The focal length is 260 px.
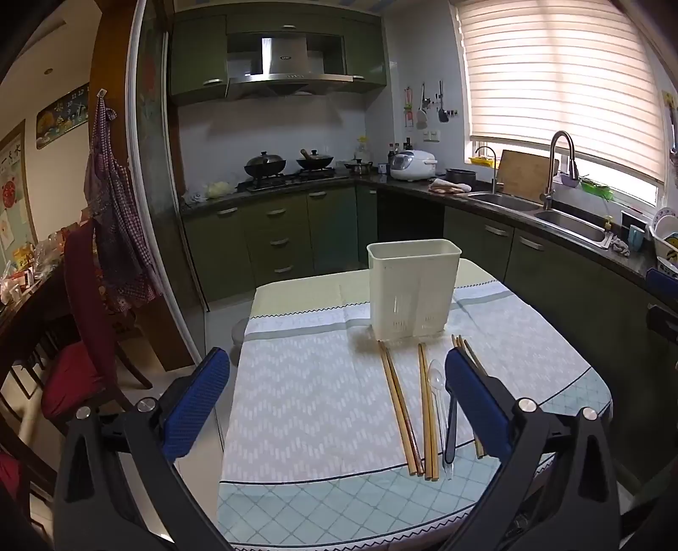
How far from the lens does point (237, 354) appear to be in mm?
1432

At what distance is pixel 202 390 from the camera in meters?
0.083

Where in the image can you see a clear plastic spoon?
[438, 407]

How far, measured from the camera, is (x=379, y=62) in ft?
5.477

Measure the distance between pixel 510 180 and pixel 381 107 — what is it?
4.538ft

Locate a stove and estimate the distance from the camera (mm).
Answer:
[288, 178], 1930 mm

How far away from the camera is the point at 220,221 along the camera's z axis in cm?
158.9

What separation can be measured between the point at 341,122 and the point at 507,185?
165.2 cm

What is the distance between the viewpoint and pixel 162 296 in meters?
1.064

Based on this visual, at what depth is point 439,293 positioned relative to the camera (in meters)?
0.404

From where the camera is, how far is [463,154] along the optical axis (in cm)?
153.7

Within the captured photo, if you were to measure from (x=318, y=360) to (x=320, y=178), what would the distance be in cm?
177.5

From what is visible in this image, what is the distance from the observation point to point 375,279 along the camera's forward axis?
15.31 inches

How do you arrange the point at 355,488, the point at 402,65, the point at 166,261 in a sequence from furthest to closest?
the point at 402,65 → the point at 166,261 → the point at 355,488

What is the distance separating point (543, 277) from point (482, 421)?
103.0 cm

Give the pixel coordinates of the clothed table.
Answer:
[296, 402]

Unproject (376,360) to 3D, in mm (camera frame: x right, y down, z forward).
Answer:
(63, 133, 404)

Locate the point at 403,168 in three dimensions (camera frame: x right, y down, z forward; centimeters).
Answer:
(44.0, -72.6, 157.7)

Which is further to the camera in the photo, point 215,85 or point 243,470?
point 215,85

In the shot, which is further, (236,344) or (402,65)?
(402,65)

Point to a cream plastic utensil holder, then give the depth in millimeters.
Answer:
[413, 288], 394 millimeters
